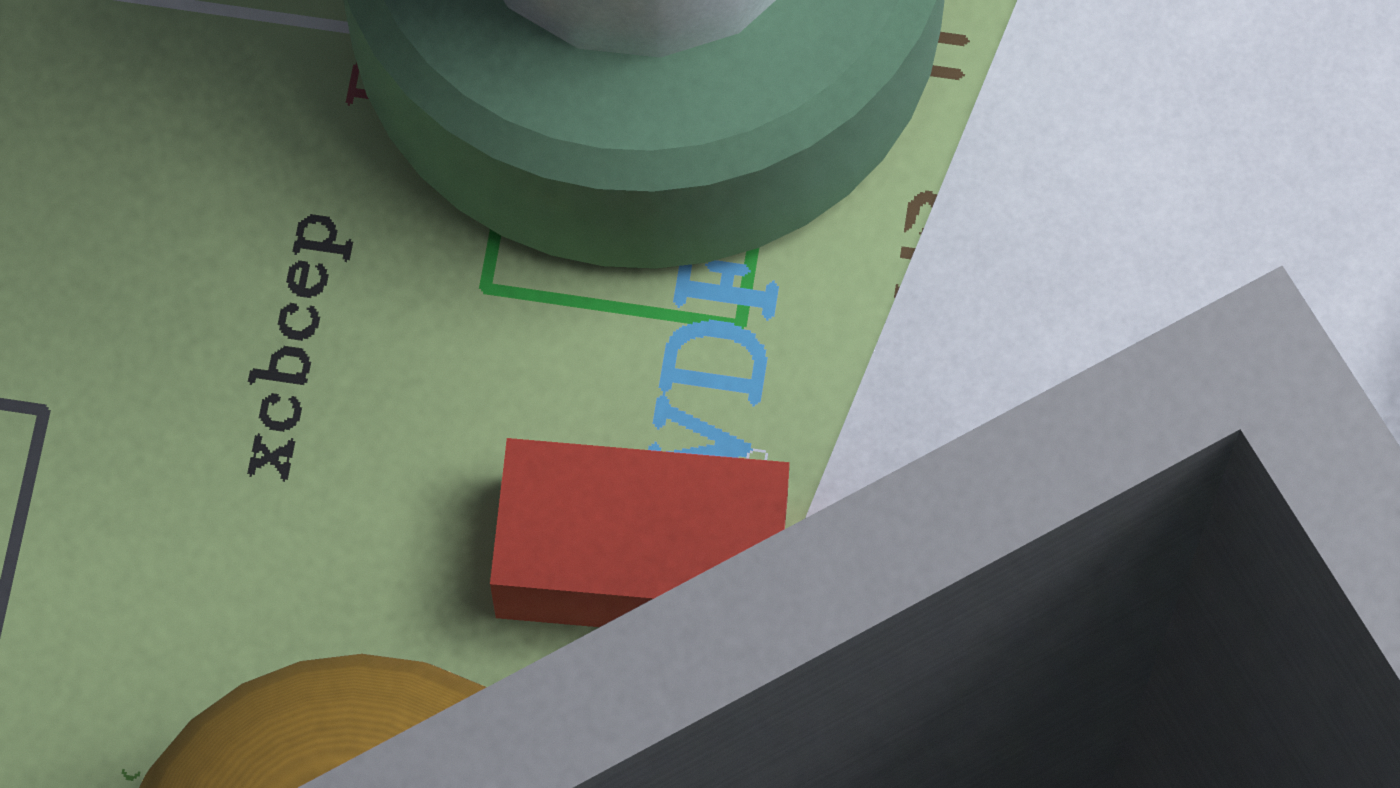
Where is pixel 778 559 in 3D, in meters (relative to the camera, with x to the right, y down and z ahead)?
(0.006, 0.013, 0.316)

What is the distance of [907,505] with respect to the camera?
0.318m

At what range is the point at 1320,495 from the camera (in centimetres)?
31.8

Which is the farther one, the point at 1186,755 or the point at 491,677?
the point at 491,677

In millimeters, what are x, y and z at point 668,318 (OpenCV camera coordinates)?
(-4, -10, 559)

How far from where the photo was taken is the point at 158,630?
0.544 meters

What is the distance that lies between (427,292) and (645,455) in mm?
44

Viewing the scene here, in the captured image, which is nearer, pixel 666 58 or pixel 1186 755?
pixel 1186 755

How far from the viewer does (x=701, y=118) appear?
530 millimetres

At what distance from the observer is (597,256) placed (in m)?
0.554

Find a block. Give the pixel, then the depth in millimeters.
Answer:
[620, 525], 532 millimeters

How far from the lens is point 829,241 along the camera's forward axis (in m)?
0.562

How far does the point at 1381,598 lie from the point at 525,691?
0.215ft

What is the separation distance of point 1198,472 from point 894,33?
0.715ft

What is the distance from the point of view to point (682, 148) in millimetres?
529

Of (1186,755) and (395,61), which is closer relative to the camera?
(1186,755)

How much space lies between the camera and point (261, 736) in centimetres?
48.5
